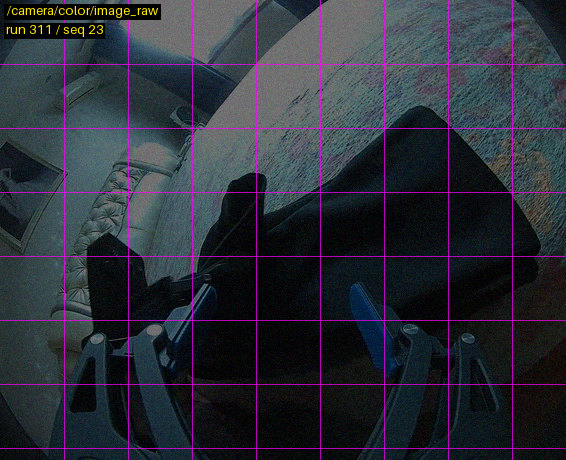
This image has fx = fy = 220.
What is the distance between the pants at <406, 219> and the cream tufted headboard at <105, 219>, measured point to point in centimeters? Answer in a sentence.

The vector from the pants at <406, 219> to the cream tufted headboard at <105, 219> has a length of 173.1 cm.

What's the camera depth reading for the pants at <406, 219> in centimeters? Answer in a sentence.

The pants at <406, 219> sit 14.6 cm from the camera.

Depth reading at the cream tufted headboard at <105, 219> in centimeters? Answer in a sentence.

The range from the camera to the cream tufted headboard at <105, 219> is 118.5 cm.

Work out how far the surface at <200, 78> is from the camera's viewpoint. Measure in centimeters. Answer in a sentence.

The surface at <200, 78> is at a depth of 226.9 cm.

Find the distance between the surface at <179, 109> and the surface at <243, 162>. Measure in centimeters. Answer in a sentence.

In the real scene, the surface at <179, 109> and the surface at <243, 162> are separated by 261.0 cm, point to point.

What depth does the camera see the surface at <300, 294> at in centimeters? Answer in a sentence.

The z-distance from the camera to the surface at <300, 294> is 20.0 cm.

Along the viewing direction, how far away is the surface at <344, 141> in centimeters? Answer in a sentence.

The surface at <344, 141> lies at roughly 27.0 cm from the camera.

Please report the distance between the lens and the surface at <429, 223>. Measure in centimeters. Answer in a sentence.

The distance between the lens and the surface at <429, 223> is 13.0 cm.

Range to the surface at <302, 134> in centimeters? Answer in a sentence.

The image puts the surface at <302, 134> at a depth of 35.9 cm.

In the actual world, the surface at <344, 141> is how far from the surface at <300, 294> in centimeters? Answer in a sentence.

The surface at <300, 294> lies at a distance from the surface at <344, 141> of about 20.5 cm.

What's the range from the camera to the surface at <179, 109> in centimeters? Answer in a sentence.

The scene depth at the surface at <179, 109> is 232.9 cm.

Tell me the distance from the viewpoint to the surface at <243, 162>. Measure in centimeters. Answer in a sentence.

The surface at <243, 162> lies at roughly 52.6 cm from the camera.

